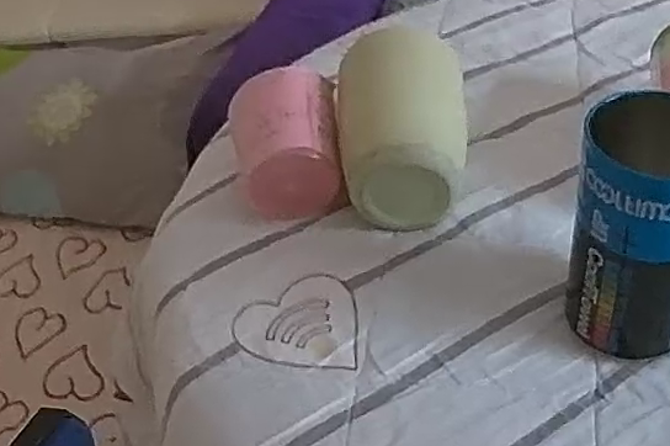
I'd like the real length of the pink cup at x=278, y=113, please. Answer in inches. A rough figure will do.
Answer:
It's 3 in long.
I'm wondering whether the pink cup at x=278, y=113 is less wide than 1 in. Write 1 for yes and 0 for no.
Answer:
0
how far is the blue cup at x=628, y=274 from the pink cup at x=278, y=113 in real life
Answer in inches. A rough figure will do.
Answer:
I get 9 in.
